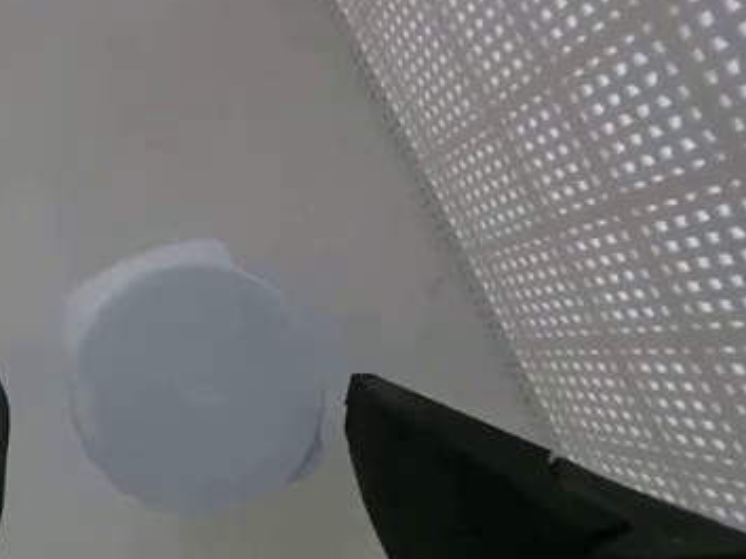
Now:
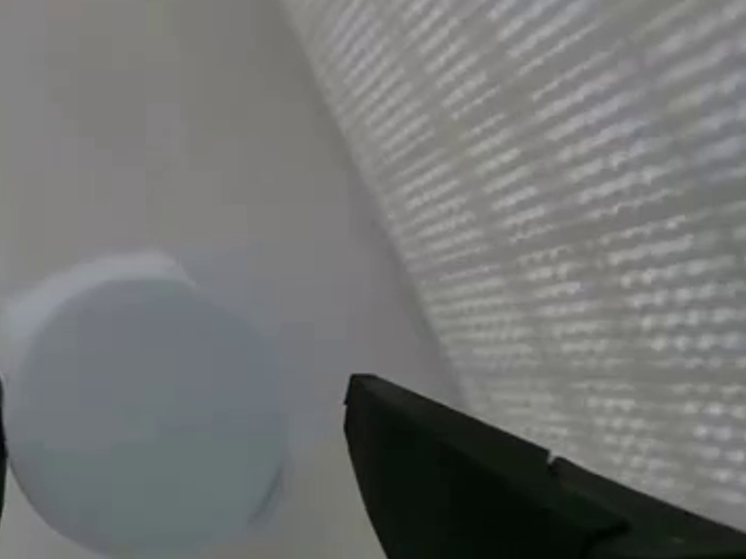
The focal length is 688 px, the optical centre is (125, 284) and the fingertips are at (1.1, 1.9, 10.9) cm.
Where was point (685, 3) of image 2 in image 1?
out of view
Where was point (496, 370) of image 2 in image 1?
[548, 340]
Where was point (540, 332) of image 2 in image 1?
[589, 301]
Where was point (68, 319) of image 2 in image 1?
[120, 307]
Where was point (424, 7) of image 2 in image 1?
out of view
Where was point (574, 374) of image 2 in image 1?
[624, 340]
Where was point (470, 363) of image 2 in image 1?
[523, 335]
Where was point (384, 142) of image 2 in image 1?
[432, 125]
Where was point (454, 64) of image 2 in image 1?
[492, 52]
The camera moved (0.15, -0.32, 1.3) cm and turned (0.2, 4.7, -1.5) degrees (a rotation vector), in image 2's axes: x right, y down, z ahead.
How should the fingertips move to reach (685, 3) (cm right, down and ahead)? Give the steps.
Same point in image 1: out of view, so can't triangulate
Depth by eye ≈ 9.2 cm
Right of the camera = (x - centre x) * depth / focal length = (685 - 125) * 9.2 / 688 = 7.5 cm
Down from the camera = (y - centre y) * depth / focal length = (3 - 284) * 9.2 / 688 = -3.8 cm
Offset = (right, down, depth) - fingertips = (7.5, -3.8, 9.2) - (1.1, 1.9, 10.9) = (6.4, -5.7, -1.7) cm
Would closing now pinch that exact spot? no
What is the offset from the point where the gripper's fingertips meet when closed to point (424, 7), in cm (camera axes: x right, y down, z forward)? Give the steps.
Same point in image 1: out of view, so can't triangulate
Depth by eye ≈ 13.9 cm
Right of the camera = (x - centre x) * depth / focal length = (424 - 125) * 13.9 / 688 = 6.0 cm
Down from the camera = (y - centre y) * depth / focal length = (7 - 284) * 13.9 / 688 = -5.6 cm
Offset = (right, down, depth) - fingertips = (6.0, -5.6, 13.9) - (1.1, 1.9, 10.9) = (4.9, -7.5, 3.0) cm
Would closing now pinch that exact spot? no
